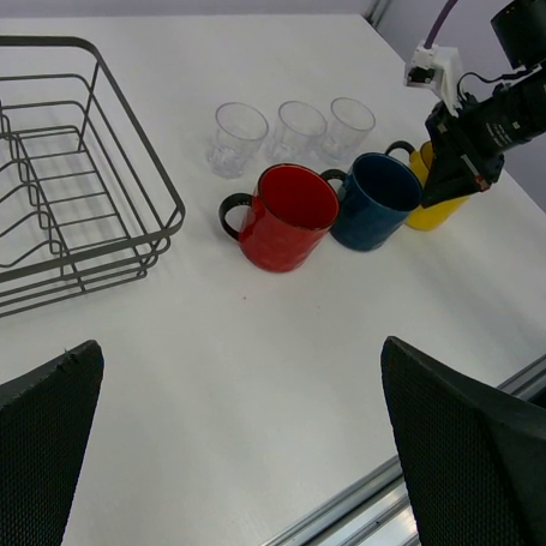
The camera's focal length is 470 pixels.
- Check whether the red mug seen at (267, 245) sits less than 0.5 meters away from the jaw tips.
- Yes
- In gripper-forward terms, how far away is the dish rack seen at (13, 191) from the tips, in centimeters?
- Around 29.6 centimeters
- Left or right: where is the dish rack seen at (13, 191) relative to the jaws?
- Left
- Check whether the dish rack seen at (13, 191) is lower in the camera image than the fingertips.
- No
